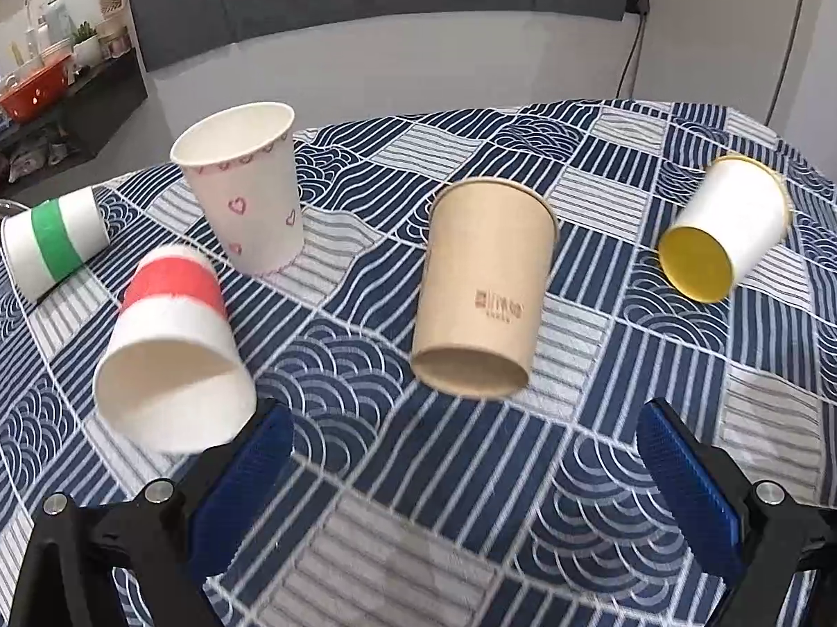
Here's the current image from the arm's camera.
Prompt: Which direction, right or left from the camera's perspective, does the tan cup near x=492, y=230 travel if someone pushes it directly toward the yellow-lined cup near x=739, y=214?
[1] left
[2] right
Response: 2

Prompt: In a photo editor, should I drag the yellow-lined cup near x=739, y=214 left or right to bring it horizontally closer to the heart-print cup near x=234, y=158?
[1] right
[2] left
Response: 2

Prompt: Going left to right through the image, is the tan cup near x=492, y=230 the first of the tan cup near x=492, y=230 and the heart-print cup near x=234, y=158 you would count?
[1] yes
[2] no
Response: 2

